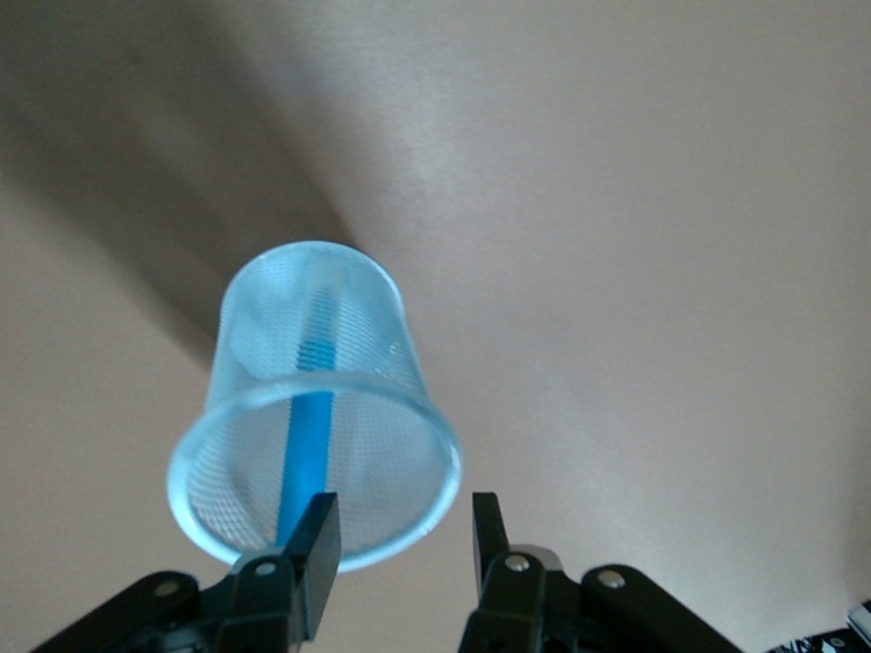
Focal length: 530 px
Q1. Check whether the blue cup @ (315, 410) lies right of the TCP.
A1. no

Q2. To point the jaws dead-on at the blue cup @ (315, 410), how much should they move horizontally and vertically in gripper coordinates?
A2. left: 3.3 centimetres, up: 2.8 centimetres

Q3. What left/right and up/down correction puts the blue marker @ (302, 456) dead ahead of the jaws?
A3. left: 3.5 centimetres, up: 1.4 centimetres

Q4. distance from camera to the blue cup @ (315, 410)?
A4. 18.6 centimetres

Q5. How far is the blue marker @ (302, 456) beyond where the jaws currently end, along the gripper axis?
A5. 1.8 centimetres

